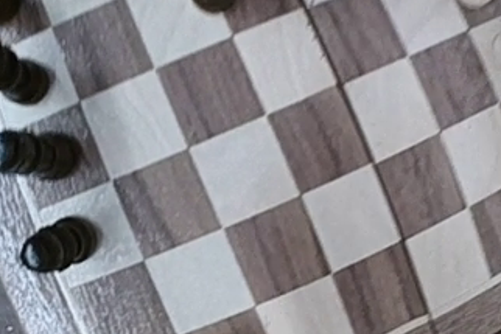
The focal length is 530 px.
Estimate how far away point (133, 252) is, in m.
0.183
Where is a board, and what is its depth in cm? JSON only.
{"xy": [307, 182], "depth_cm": 18.1}
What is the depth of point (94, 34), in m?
0.189
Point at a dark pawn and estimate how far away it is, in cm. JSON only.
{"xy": [61, 244], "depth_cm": 15.4}
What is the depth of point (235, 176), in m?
0.183
